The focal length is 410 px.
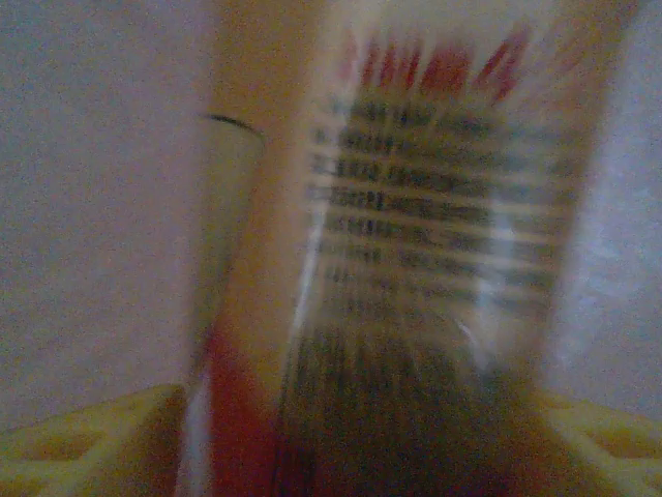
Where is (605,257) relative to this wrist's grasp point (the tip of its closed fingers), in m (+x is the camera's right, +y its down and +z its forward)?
(0.124, -0.032, 0.092)

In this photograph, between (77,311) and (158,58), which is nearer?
(158,58)

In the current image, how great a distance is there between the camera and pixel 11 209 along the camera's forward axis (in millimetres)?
230

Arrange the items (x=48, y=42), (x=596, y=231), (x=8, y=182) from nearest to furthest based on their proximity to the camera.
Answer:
(x=596, y=231) → (x=48, y=42) → (x=8, y=182)

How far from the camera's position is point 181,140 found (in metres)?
0.209

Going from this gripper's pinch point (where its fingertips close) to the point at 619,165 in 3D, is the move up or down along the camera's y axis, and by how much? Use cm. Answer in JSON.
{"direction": "up", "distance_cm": 7.2}

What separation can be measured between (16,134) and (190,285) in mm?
126

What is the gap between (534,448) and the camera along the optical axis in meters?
0.077

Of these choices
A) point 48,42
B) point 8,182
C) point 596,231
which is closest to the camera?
point 596,231

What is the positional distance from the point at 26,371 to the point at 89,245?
0.330 ft

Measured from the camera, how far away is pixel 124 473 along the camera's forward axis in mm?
68

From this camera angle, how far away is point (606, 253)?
0.604 feet

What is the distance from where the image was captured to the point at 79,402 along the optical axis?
255 millimetres

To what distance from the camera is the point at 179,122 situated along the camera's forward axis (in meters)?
0.207

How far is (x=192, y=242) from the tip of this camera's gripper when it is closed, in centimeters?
15.5

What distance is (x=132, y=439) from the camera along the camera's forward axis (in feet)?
0.231

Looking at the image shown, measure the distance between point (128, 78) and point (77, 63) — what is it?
2.9 cm

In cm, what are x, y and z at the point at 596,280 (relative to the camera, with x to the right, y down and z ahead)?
(12.4, 1.3, 18.8)

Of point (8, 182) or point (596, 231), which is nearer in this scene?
point (596, 231)

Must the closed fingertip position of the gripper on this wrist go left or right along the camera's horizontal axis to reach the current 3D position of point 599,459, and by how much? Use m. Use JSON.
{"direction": "right", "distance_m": 0.038}

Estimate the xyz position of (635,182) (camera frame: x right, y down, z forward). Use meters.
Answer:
(0.129, -0.030, 0.171)

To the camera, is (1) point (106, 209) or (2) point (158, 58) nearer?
(2) point (158, 58)

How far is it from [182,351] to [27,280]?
10.3cm

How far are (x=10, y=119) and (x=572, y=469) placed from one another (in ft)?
0.932

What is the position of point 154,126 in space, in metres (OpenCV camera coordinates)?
(-0.092, -0.065, 0.209)

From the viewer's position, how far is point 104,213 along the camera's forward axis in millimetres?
224

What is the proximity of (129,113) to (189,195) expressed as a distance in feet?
0.169
